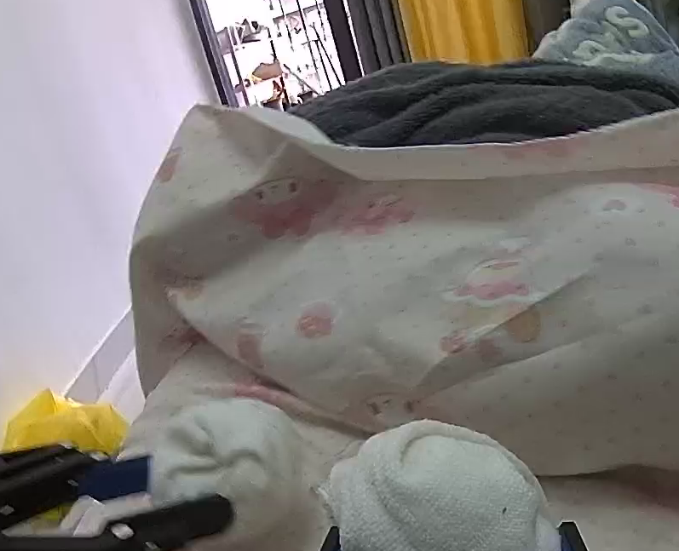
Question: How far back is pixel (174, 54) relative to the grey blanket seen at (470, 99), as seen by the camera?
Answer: approximately 1.694 m

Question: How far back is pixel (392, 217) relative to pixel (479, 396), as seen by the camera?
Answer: approximately 0.082 m

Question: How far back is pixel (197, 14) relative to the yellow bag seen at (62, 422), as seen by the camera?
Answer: approximately 1.154 m

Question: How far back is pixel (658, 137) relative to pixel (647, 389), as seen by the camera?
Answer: approximately 0.025 m

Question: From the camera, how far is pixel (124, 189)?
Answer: approximately 1.693 m

